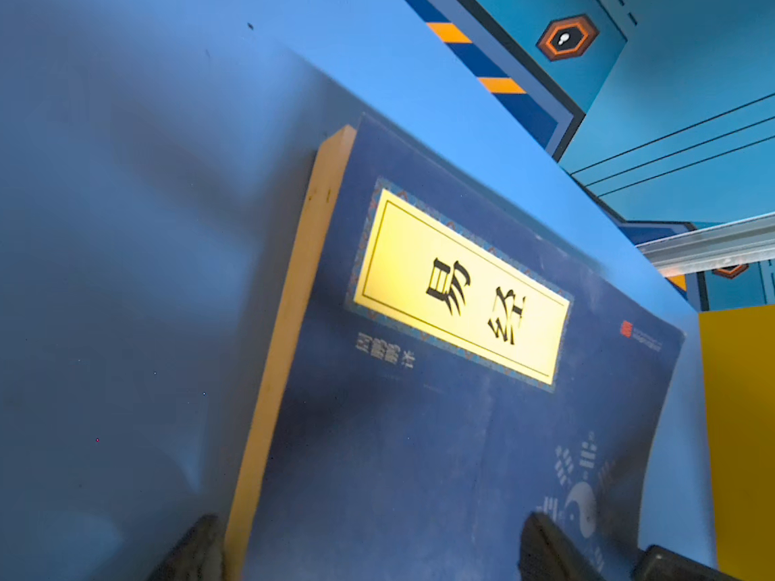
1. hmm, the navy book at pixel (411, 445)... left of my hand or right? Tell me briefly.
Should be right.
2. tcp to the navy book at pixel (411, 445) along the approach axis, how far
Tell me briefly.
2.8 cm.
